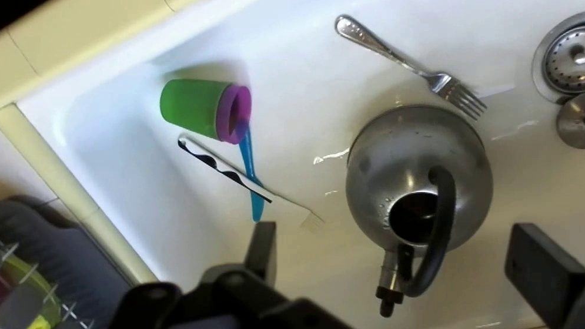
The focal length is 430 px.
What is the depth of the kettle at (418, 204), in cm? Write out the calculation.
Actual size: about 17.0 cm
Endpoints: (356, 223), (492, 182)
Apparent size = sqrt((492 - 356)^2 + (223 - 182)^2) = 142 px
Depth = focal length * actual size / apparent size = 430 * 17.0 / 142 = 51.5 cm
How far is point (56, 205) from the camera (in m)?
0.50
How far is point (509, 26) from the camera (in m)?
0.50
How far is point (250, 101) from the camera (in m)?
0.59
